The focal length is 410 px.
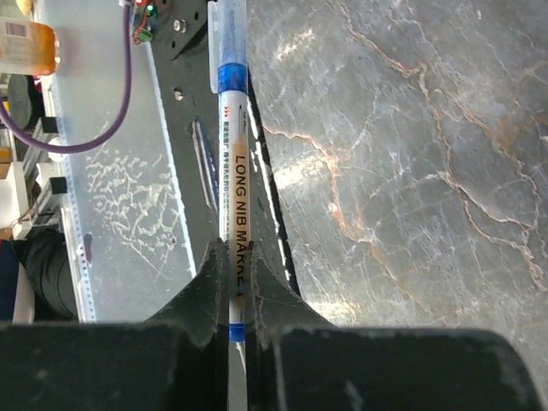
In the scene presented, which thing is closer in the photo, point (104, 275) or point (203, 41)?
point (203, 41)

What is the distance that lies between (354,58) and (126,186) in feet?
1.07

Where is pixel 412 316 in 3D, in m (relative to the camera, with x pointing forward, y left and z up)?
(0.200, -0.066, -0.053)

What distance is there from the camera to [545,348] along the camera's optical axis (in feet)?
0.52

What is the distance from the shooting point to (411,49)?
0.19 meters

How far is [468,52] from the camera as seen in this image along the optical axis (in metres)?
0.17

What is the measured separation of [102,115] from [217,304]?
0.47 m

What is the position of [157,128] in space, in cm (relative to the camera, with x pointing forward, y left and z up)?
(37.9, 11.0, 7.3)

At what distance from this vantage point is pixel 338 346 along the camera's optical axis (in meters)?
0.03

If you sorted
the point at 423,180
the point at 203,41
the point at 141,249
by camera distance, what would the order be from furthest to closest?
1. the point at 141,249
2. the point at 203,41
3. the point at 423,180

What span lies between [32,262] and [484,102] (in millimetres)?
968

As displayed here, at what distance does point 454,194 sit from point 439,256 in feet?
0.10

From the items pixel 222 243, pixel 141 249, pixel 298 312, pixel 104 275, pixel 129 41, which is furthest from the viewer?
pixel 104 275

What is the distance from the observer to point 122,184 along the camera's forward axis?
1.522 ft

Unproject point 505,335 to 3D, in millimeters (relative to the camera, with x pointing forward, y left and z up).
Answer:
(169, -92, -52)

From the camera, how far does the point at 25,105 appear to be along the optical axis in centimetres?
207.5

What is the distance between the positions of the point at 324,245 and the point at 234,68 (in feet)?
0.40

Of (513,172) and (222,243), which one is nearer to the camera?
(222,243)

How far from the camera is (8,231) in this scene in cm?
92.1

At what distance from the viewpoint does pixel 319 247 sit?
0.24 metres

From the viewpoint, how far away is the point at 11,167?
85.2 cm

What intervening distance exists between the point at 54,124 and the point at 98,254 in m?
0.27

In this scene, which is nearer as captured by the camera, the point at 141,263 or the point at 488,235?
the point at 488,235
